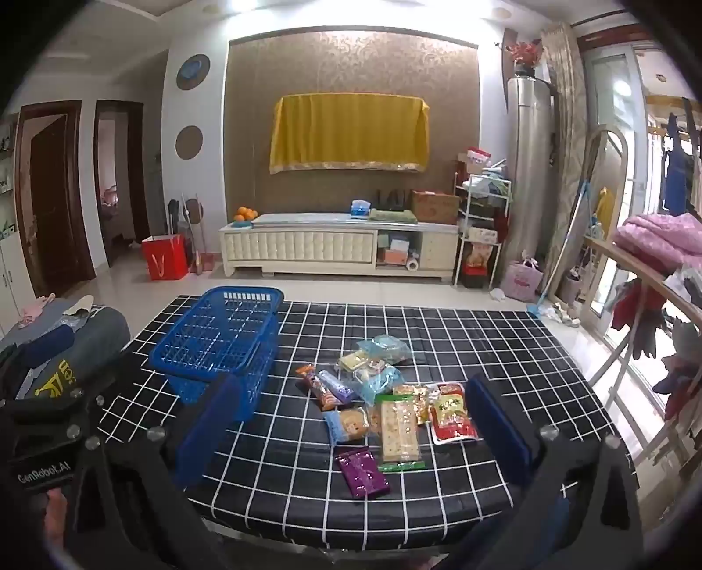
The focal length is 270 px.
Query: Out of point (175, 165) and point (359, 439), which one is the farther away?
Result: Point (175, 165)
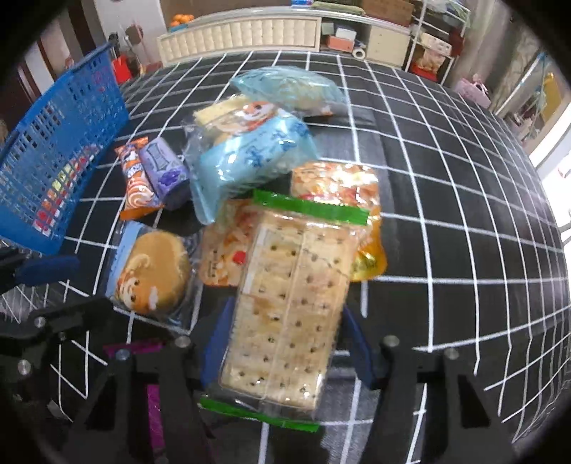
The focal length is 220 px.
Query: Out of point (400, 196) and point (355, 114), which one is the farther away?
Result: Point (355, 114)
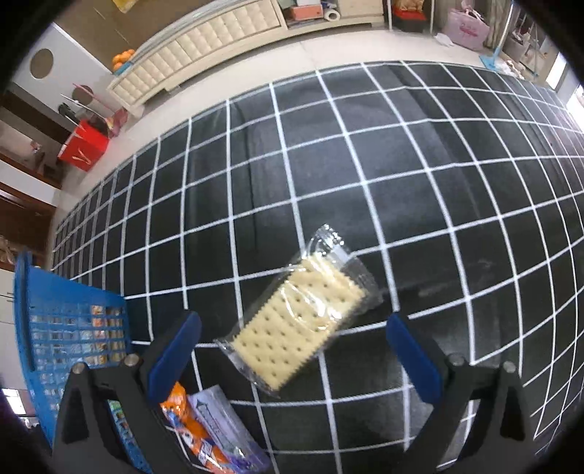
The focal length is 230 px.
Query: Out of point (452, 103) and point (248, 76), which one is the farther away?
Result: Point (248, 76)
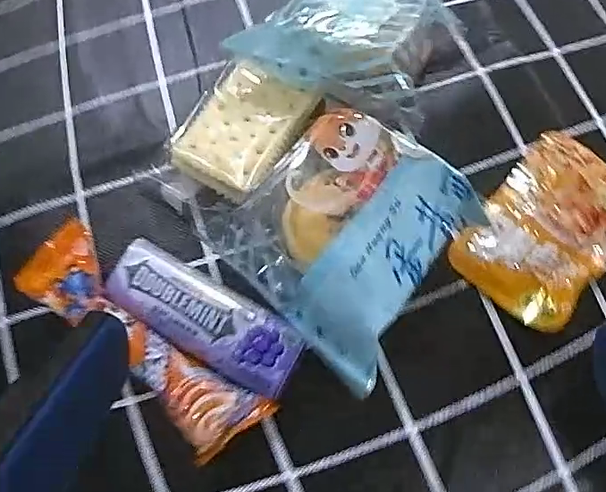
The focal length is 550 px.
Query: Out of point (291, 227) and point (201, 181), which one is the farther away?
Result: Point (201, 181)
